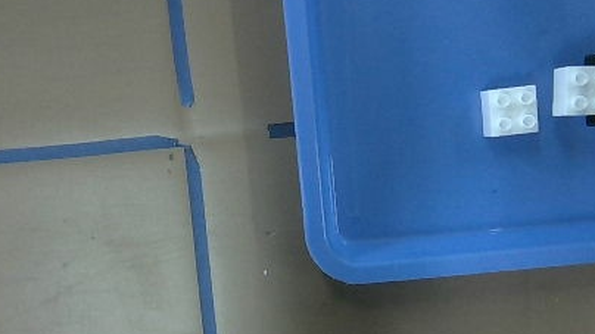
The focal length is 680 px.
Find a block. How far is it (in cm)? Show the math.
Location: (510, 109)
Edges: (482, 113), (536, 109)
Size in the image = √((536 - 482)² + (113 - 109)²) = 54 px
Physical size ≈ 3.6 cm
Distance = focal length × physical size / size in the image = 680 × 3.6 / 54 = 45.3 cm
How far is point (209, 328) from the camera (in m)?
0.508
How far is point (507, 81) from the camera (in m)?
0.481
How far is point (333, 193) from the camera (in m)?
0.490
